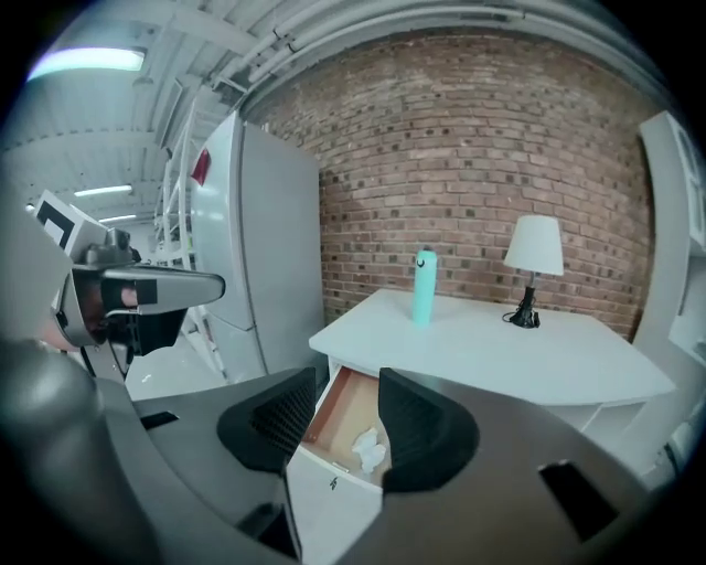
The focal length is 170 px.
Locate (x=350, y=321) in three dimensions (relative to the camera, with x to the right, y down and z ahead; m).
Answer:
(-0.007, 0.118, 0.532)

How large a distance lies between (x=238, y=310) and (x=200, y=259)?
385mm

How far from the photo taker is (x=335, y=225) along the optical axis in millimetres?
929

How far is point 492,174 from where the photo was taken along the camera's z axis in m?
0.528

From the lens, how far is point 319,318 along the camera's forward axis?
3.294 feet

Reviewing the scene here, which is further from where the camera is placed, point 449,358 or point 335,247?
point 335,247

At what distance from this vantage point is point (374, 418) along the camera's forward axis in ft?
1.350

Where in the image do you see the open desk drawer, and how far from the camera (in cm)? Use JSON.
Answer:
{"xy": [328, 411], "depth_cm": 41.8}

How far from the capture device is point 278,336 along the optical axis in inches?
27.98

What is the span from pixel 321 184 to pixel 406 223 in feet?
1.827

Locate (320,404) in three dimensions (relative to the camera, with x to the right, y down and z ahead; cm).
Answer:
(-8.5, 31.8, 38.7)

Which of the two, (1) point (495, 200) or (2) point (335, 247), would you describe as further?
(2) point (335, 247)

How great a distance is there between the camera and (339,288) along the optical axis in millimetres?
1017

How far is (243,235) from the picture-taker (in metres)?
0.514

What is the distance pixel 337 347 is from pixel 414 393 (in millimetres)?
360

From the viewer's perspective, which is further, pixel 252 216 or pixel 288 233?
pixel 288 233

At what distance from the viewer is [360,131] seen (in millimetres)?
723

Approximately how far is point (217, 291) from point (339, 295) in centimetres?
91.0
